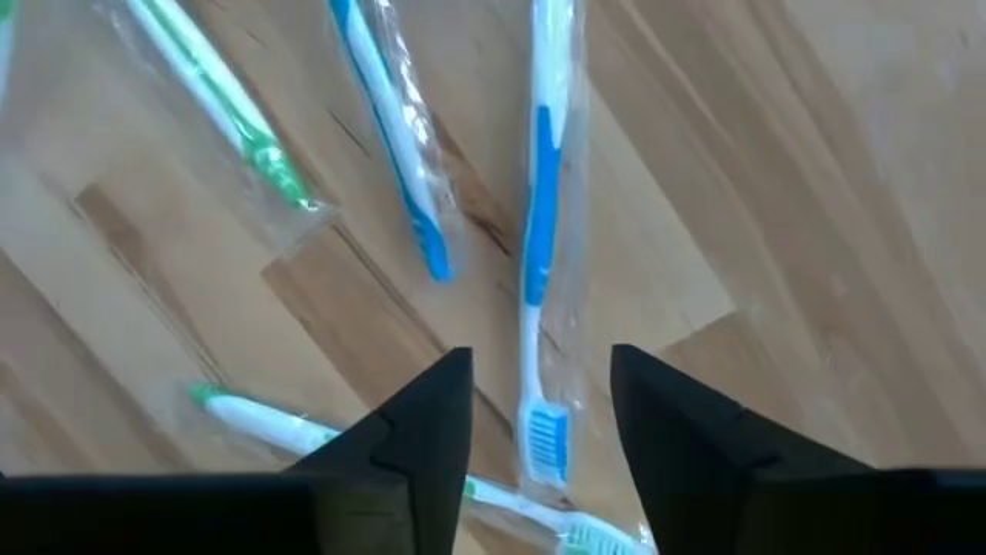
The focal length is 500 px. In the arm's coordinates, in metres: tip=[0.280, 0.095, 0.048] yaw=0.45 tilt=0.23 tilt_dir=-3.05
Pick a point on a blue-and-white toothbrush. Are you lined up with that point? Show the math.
Blue-and-white toothbrush: at (538, 278)
Spot straight below the gripper: (573, 288)
Offset right in the image: about -0.011 m
Offset up in the image: about 0.004 m
Image right, in the arm's axes = (cos(yaw), sin(yaw)) = (cos(0.45), sin(0.45)) = (0.900, 0.435)
Image up, in the arm's axes = (-sin(yaw), cos(yaw)) = (-0.435, 0.900)
Move = offset right * image right + offset up * image up = -0.011 * (0.900, 0.435) + 0.004 * (-0.435, 0.900) = (-0.012, -0.001) m
Target = tip + move = (0.280, 0.095) + (-0.012, -0.001) = (0.268, 0.094) m
Length of the move = sqrt((-0.012)^2 + (-0.001)^2) = 0.012 m
Lined up (within 0.02 m)? 0.012 < 0.02, so yes
